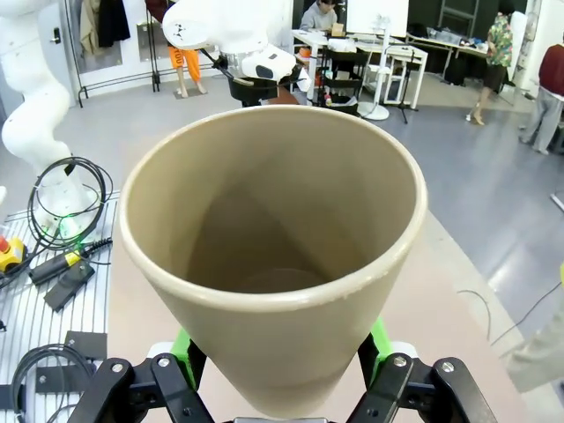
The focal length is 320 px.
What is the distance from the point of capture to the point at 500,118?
142.31 inches

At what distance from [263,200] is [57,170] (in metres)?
0.749

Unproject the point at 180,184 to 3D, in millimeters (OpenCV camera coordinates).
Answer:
(-37, -14, 111)

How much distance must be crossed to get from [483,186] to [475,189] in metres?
0.132

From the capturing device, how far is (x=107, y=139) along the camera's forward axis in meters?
2.626

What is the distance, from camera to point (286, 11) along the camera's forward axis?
3.498m

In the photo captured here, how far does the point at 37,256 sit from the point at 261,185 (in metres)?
0.844

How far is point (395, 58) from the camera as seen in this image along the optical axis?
9.528ft

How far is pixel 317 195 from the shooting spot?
132 millimetres

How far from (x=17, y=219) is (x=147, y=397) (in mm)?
1096

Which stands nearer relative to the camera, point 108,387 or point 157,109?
point 108,387

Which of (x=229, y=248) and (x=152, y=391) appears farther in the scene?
(x=229, y=248)

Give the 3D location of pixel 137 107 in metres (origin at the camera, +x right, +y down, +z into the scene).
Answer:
(-1.627, -1.283, 3.156)

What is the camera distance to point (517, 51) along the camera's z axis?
14.331 feet

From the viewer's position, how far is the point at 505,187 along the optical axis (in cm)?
234.8

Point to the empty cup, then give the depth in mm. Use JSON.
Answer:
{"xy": [263, 265], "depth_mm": 163}

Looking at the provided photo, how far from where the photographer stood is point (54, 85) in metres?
0.572

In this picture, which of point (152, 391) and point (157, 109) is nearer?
point (152, 391)
